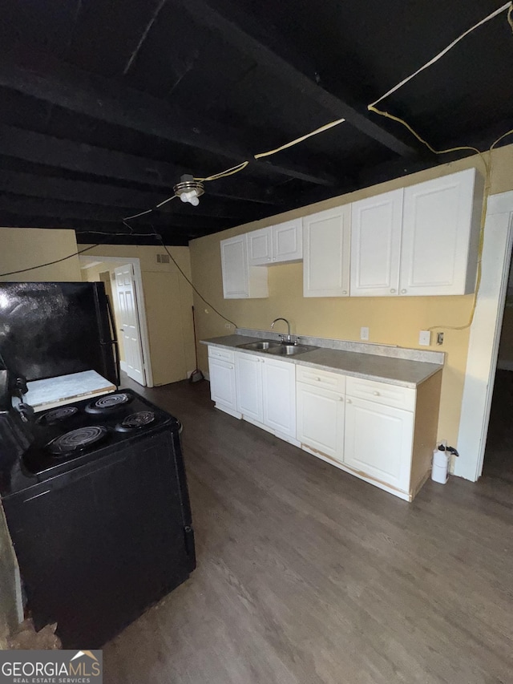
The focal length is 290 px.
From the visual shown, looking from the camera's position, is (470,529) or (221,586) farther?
(470,529)

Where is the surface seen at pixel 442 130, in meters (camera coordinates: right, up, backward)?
(1.21, 1.37, -1.89)

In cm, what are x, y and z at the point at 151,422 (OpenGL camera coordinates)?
(-51, -39, -141)

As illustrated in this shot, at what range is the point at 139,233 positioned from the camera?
4.07 meters

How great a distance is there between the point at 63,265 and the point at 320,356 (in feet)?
9.79

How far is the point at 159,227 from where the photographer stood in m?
4.02

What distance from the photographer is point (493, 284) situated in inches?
78.6

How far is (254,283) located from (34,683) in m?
3.19

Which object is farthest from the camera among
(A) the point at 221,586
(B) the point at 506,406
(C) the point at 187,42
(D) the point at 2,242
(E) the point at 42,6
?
(B) the point at 506,406

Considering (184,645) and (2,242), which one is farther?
(2,242)

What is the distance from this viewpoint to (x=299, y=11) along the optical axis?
40.7 inches

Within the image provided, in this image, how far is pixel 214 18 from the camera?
0.91m

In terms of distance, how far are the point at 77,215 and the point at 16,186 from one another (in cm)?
74

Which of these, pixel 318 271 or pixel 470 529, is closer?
pixel 470 529

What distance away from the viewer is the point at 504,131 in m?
1.82

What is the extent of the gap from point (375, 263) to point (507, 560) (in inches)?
79.6

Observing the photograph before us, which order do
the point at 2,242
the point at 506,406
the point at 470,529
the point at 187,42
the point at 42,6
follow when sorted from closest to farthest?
the point at 42,6, the point at 187,42, the point at 470,529, the point at 2,242, the point at 506,406

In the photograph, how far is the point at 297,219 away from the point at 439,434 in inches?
88.5

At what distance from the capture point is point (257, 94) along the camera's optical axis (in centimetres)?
147

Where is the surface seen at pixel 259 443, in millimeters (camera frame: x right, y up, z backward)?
(29, -1041, -3000)

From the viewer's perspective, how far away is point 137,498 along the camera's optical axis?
133 cm

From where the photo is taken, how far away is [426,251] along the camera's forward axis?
2.01 m

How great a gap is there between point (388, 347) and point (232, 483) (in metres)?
1.77
